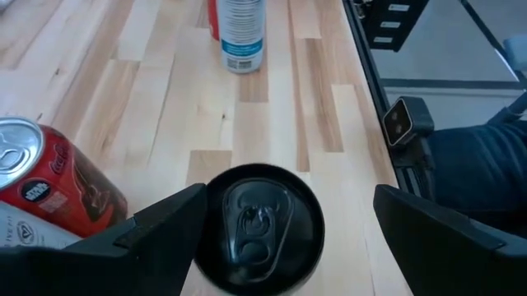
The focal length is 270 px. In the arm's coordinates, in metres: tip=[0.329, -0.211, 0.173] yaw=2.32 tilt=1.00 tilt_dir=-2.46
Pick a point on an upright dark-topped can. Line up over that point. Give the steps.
Upright dark-topped can: at (263, 228)
Spot straight below the gripper: (283, 215)
Error right in the picture: about -0.010 m
Error up in the picture: about -0.006 m
Picture right, in the arm's axes = (cos(yaw), sin(yaw)) = (cos(2.32), sin(2.32)) = (-0.681, 0.732)
Picture up, in the arm's axes = (-sin(yaw), cos(yaw)) = (-0.732, -0.681)
Move = error right * picture right + error up * picture up = -0.010 * (-0.681, 0.732) + (-0.006) * (-0.732, -0.681) = (0.011, -0.003) m
Target = tip + move = (0.329, -0.211) + (0.011, -0.003) = (0.340, -0.214) m
Distance to move = sqrt(0.011^2 + (-0.003)^2) = 0.011 m
Lined up before the move (within 0.02 m)? 0.011 < 0.02, so yes
